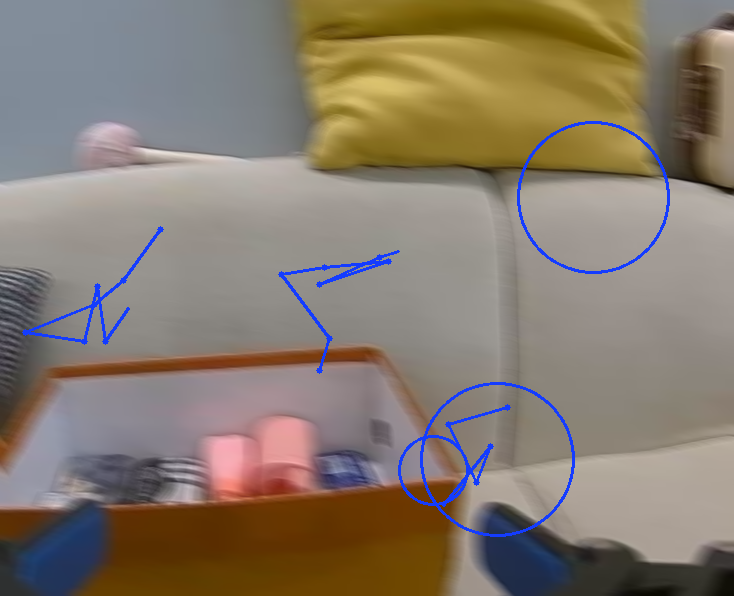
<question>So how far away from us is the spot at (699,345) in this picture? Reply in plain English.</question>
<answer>About 55.0 cm from the camera.</answer>
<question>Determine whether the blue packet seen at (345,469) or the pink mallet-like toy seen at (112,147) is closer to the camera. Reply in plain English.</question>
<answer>It's the blue packet.</answer>
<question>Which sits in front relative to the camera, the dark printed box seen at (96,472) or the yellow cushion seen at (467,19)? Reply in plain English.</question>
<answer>That's the dark printed box.</answer>
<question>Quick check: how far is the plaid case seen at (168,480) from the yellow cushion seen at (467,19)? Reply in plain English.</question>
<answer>51.0 cm</answer>
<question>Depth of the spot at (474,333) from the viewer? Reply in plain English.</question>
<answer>Maybe 53.5 cm.</answer>
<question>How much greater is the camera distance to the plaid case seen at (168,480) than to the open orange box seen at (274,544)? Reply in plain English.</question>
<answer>Just about 14.7 cm.</answer>
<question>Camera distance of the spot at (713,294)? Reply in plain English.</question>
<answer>The depth is 55.5 cm.</answer>
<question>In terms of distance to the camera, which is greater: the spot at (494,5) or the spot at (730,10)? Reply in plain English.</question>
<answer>The spot at (730,10).</answer>
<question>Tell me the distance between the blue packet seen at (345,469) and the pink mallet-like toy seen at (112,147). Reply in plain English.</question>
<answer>It's about 44.1 cm.</answer>
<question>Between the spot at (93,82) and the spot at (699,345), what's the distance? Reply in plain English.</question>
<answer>The distance is about 73.9 cm.</answer>
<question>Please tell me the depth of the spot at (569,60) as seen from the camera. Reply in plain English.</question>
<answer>It's roughly 55.7 cm from the lens.</answer>
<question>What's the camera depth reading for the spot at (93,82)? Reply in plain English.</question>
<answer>It's 61.6 cm away.</answer>
